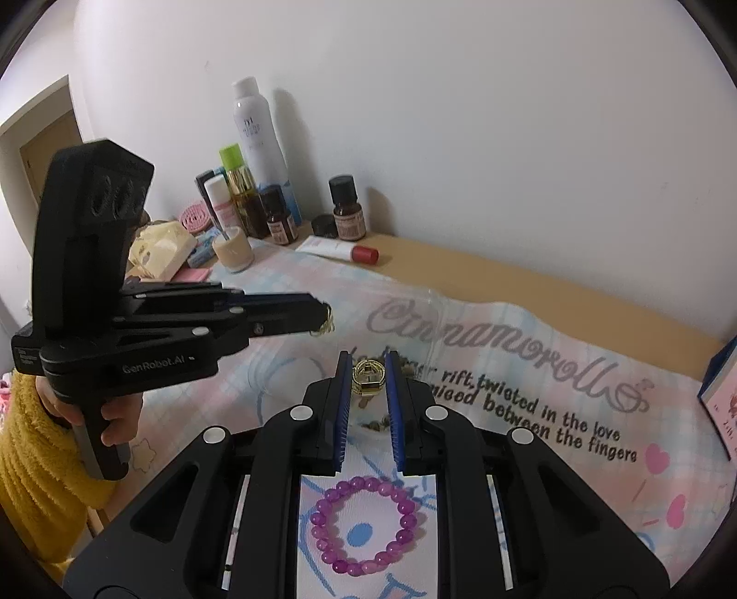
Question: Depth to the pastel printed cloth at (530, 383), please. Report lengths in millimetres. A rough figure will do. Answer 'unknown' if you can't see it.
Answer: 178

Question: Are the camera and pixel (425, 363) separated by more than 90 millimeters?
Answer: Yes.

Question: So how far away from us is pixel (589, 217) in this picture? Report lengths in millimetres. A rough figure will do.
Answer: 213

